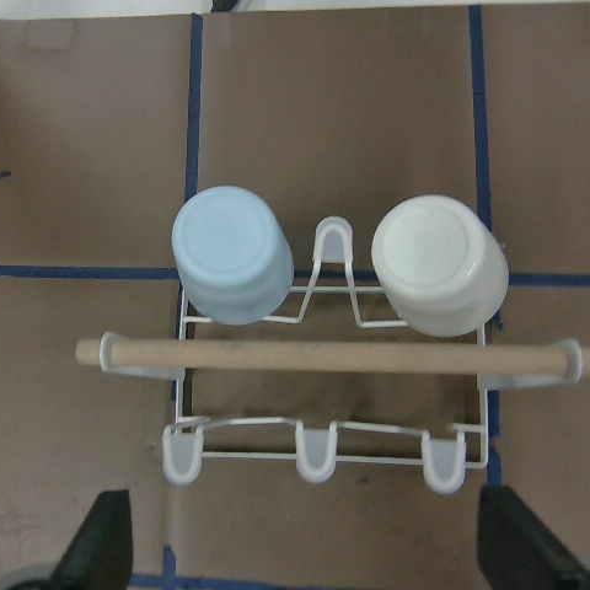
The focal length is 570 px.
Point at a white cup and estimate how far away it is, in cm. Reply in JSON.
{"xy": [439, 266], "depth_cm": 29.5}
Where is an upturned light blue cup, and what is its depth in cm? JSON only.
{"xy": [229, 252], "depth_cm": 30.3}
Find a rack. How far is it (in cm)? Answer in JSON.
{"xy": [331, 457], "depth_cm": 27.9}
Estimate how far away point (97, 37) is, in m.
0.515
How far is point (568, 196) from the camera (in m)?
0.445
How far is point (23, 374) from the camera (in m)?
0.470
